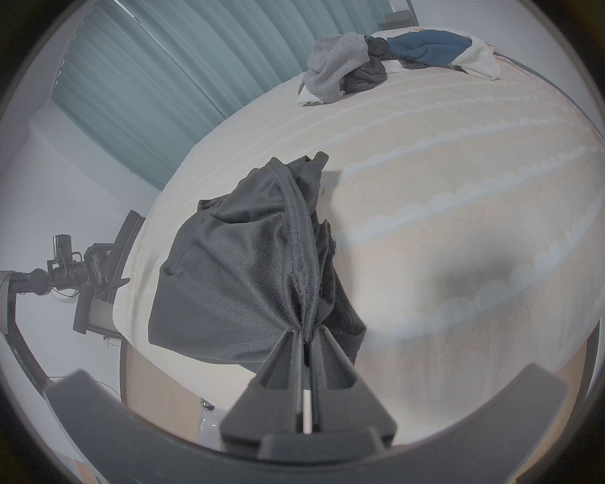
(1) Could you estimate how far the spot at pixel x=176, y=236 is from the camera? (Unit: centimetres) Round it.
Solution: 24 centimetres.
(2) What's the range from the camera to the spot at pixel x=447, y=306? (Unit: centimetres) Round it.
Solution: 7 centimetres.
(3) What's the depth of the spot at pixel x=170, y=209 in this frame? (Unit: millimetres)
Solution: 463 millimetres.
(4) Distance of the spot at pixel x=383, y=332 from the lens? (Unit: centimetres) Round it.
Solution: 9 centimetres.
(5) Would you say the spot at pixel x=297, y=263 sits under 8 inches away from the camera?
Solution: Yes.
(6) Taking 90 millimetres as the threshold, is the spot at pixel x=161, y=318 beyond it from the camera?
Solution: Yes.
